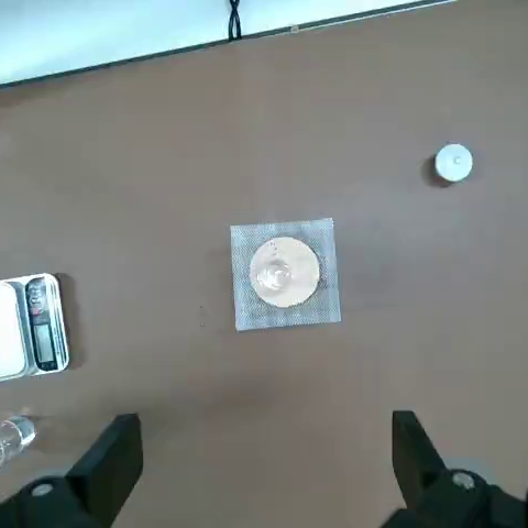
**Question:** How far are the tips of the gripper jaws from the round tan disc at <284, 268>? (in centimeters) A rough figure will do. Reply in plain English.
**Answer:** Distance from the fingertips to the round tan disc at <284, 268>: 35 cm.

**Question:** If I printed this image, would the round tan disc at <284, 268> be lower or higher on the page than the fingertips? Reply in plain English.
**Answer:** The round tan disc at <284, 268> is higher in the image.

